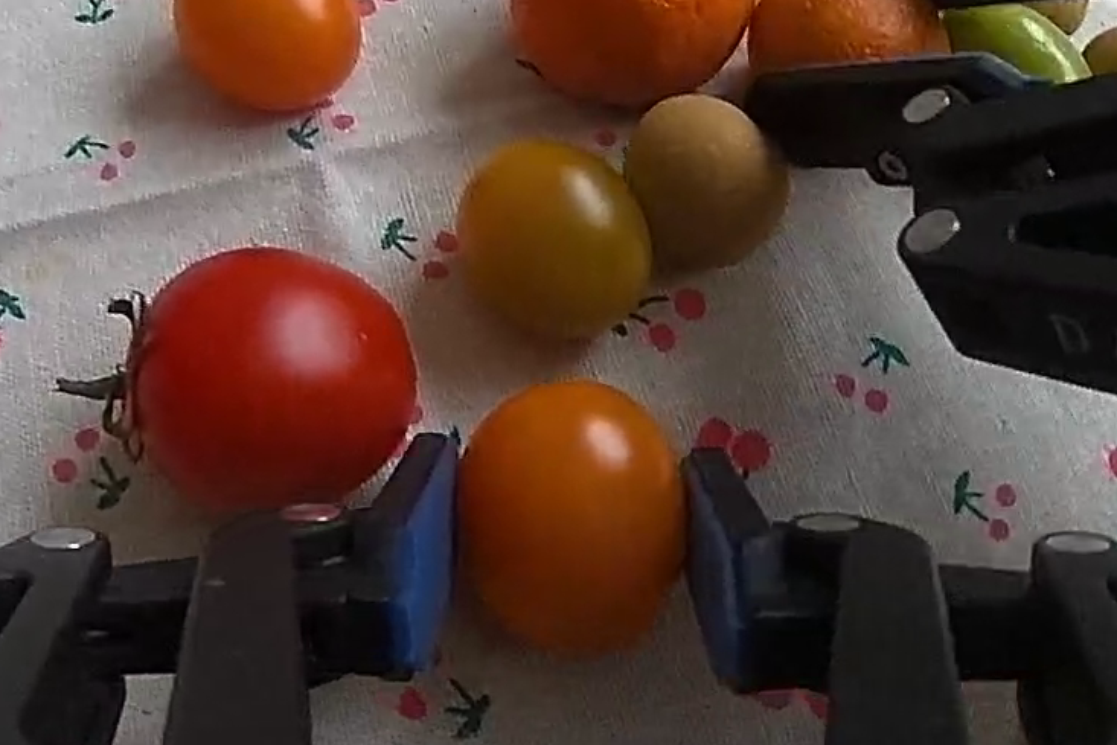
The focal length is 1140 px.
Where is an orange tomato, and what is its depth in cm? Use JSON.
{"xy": [573, 515], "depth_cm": 13.2}
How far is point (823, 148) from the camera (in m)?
0.18
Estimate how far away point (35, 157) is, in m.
0.19
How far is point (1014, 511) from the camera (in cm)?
17.3
